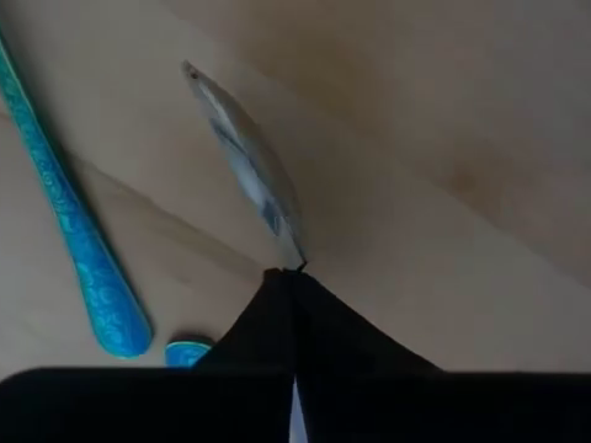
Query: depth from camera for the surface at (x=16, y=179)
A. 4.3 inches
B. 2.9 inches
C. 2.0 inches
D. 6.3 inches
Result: A. 4.3 inches
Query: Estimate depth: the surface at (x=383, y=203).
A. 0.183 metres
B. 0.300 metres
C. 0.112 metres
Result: C. 0.112 metres
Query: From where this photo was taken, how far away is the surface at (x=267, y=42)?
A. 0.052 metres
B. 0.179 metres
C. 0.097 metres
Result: C. 0.097 metres
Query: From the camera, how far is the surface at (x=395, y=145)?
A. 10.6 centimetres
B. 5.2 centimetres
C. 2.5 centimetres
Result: A. 10.6 centimetres
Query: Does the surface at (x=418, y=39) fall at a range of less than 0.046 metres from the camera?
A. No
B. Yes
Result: A. No
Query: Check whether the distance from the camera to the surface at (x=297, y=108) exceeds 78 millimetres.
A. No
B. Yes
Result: B. Yes
